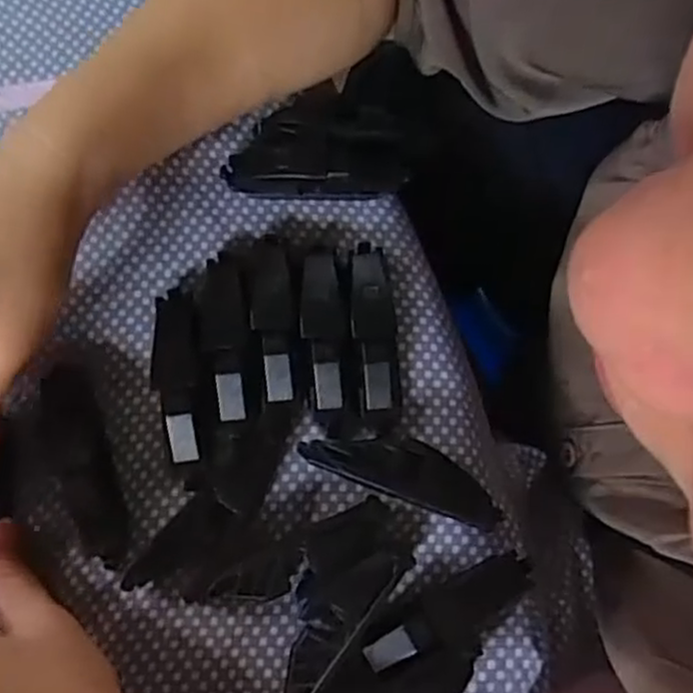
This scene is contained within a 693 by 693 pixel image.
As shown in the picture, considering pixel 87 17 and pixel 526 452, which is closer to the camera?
pixel 87 17

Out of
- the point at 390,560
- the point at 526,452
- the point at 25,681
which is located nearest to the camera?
the point at 25,681

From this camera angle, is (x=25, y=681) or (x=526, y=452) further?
(x=526, y=452)

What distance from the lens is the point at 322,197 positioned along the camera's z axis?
32.5 centimetres

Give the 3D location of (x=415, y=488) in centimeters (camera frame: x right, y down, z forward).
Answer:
(2.7, 5.5, 27.8)

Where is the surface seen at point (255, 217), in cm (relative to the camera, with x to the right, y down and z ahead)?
(-4.1, -5.8, 32.3)

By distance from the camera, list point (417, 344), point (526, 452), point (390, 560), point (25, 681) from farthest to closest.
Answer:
point (526, 452)
point (417, 344)
point (390, 560)
point (25, 681)

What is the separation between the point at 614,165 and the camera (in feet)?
1.027

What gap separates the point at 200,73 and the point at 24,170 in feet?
0.262

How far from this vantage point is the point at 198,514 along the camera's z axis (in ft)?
0.900

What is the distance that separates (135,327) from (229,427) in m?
0.063

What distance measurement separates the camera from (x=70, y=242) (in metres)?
0.264

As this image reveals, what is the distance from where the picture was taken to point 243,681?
0.909 feet

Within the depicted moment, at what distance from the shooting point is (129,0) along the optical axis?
0.350 metres

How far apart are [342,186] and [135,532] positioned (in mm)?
168

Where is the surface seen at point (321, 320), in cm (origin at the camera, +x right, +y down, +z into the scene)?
(-1.0, -1.1, 29.1)

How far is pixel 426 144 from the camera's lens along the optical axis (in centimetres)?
42.2

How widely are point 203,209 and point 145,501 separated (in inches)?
5.07

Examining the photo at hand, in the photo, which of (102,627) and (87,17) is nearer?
(102,627)

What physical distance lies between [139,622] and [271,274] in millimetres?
145

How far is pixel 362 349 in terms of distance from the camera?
0.291m

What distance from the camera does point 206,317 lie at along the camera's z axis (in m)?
0.293

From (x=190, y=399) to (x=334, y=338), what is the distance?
6.1cm
